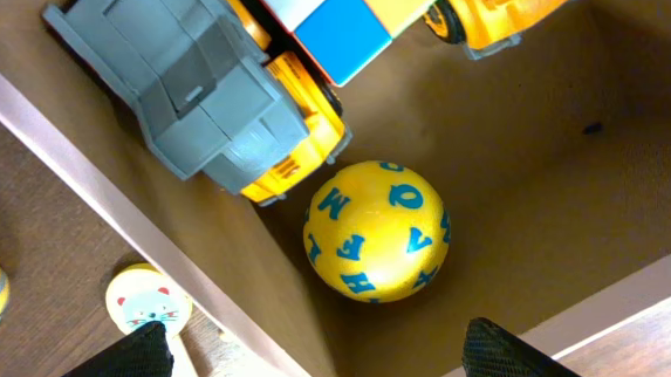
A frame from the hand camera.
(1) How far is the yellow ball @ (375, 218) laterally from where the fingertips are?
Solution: 0.023 meters to the right
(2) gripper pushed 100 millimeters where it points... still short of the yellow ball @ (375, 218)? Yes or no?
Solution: no
